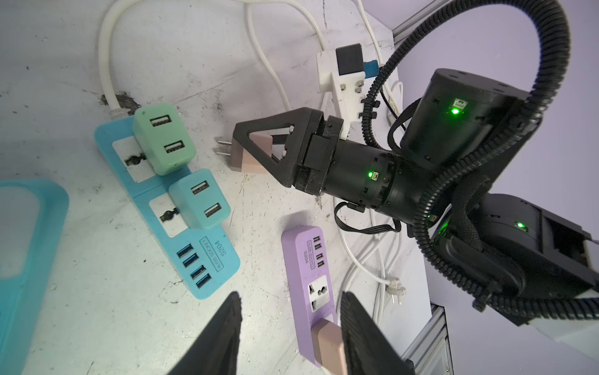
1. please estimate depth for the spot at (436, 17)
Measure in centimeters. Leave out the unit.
14.9
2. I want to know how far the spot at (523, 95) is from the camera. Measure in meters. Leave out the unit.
0.127
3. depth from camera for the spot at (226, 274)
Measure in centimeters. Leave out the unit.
20.5
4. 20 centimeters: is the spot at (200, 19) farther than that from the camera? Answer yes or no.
yes
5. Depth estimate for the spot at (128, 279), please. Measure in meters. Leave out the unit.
0.184
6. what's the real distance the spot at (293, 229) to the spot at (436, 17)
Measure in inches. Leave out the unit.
9.6
